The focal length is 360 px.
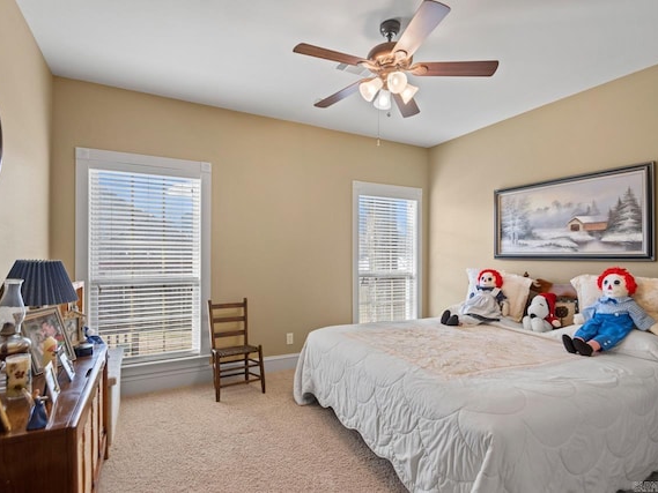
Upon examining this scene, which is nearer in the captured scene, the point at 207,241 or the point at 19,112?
the point at 19,112

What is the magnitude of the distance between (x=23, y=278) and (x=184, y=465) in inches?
55.8

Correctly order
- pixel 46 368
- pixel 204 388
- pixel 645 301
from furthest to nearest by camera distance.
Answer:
pixel 204 388, pixel 645 301, pixel 46 368

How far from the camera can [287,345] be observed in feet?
13.2

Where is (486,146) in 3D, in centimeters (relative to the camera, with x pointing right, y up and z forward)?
(180, 116, 421)

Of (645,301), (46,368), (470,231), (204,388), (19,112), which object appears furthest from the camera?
(470,231)

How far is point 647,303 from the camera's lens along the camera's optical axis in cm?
259

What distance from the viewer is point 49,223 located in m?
2.90

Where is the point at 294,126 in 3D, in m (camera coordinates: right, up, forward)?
(-0.39, 1.35, 4.06)

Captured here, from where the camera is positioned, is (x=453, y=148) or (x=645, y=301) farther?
(x=453, y=148)

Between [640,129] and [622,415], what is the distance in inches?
92.1

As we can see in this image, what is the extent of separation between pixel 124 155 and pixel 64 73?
29.4 inches

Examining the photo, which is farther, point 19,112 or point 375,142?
point 375,142

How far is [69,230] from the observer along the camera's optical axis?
9.91 ft

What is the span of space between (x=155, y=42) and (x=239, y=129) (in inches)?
51.4

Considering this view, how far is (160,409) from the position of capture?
2.96m

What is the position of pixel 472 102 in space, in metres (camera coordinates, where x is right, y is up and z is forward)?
(1.37, 1.39, 3.52)

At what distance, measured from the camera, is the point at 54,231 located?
2968 mm

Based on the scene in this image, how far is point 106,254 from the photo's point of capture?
3180 millimetres

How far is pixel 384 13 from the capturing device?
2212 mm

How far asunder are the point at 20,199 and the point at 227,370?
2.21 meters

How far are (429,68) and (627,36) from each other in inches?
58.3

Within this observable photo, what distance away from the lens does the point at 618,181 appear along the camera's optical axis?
307 cm
